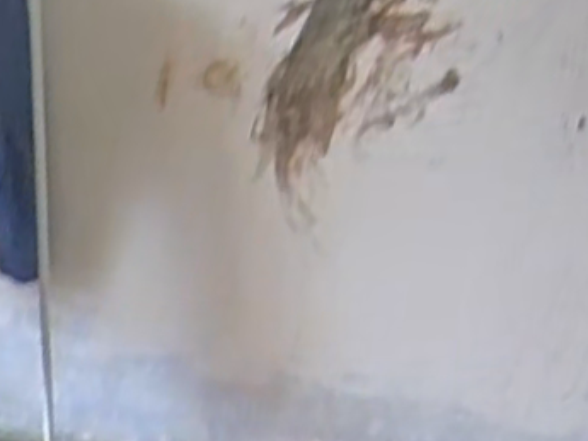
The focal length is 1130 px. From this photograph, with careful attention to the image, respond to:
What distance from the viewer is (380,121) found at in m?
2.110

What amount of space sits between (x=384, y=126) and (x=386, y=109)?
0.031 metres

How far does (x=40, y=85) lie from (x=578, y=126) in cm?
95.0

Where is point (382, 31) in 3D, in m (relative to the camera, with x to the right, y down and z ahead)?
(0.159, -0.342, 2.069)

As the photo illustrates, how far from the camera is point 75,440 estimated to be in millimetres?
2374

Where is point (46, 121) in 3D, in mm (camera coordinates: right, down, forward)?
(-434, -174, 1960)

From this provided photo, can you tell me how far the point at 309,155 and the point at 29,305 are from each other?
0.616 metres

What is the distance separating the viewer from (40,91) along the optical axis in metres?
1.923

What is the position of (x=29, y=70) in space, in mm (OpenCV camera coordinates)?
(-446, -254, 1878)

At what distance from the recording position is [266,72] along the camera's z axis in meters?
2.091

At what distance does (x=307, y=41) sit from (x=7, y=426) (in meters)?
1.007

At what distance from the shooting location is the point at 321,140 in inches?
83.73

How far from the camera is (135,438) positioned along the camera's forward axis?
7.825 feet

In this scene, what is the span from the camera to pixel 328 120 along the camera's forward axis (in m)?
2.122

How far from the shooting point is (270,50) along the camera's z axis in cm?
208.5

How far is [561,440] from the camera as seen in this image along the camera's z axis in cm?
232.1

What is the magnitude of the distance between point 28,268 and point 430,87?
32.22 inches
